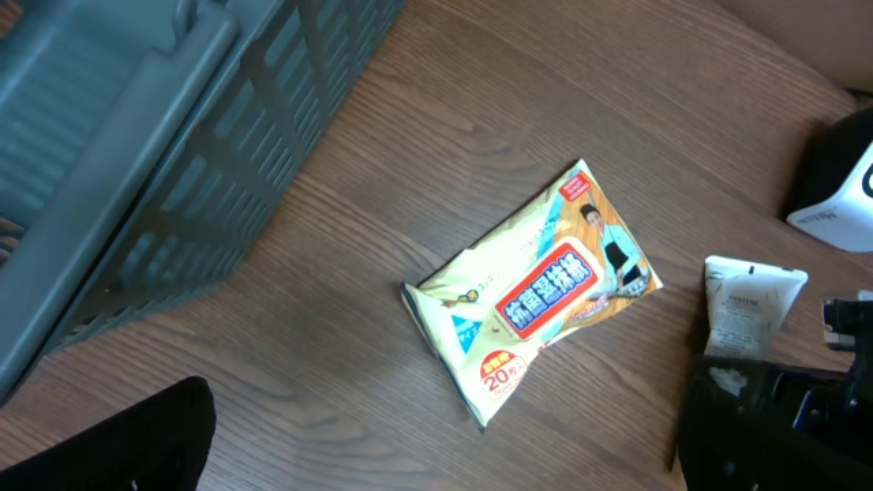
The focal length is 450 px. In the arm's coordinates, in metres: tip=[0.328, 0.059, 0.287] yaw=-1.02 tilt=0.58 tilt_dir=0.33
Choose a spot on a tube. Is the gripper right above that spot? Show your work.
Tube: pixel (753, 288)
Where the gripper would land: (387, 320)
Gap right in the image: about 0.307 m
Gap up in the image: about 0.031 m
Image right, in the arm's axes = (cos(yaw), sin(yaw)) = (cos(-1.02), sin(-1.02)) = (0.523, -0.852)
Image up, in the arm's axes = (-sin(yaw), cos(yaw)) = (0.852, 0.523)
Move = gap right * image right + gap up * image up = 0.307 * (0.523, -0.852) + 0.031 * (0.852, 0.523) = (0.187, -0.245) m
Target = tip + move = (0.328, 0.059) + (0.187, -0.245) = (0.515, -0.186) m
Length of the move = sqrt(0.187^2 + (-0.245)^2) = 0.308 m
Lined up (within 0.02 m)? 0.308 >= 0.02, so no
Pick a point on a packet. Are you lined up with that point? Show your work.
Packet: pixel (553, 273)
Where the gripper would land: (387, 320)
Gap right in the image: about 0.133 m
Gap up in the image: about 0.041 m
Image right, in the arm's axes = (cos(yaw), sin(yaw)) = (cos(-1.02), sin(-1.02)) = (0.523, -0.852)
Image up, in the arm's axes = (-sin(yaw), cos(yaw)) = (0.852, 0.523)
Move = gap right * image right + gap up * image up = 0.133 * (0.523, -0.852) + 0.041 * (0.852, 0.523) = (0.104, -0.092) m
Target = tip + move = (0.328, 0.059) + (0.104, -0.092) = (0.432, -0.033) m
Length of the move = sqrt(0.104^2 + (-0.092)^2) = 0.139 m
Lined up (within 0.02 m)? 0.139 >= 0.02, so no
